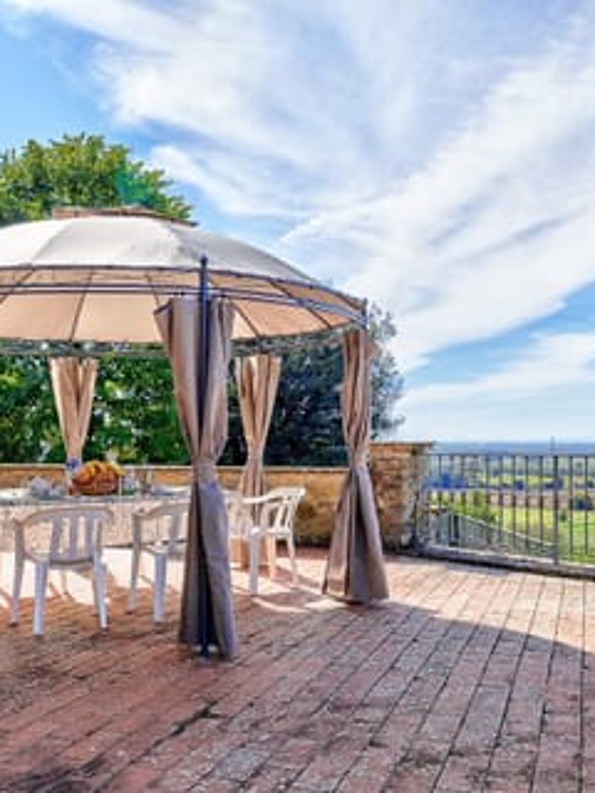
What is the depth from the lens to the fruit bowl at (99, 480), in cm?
586.3
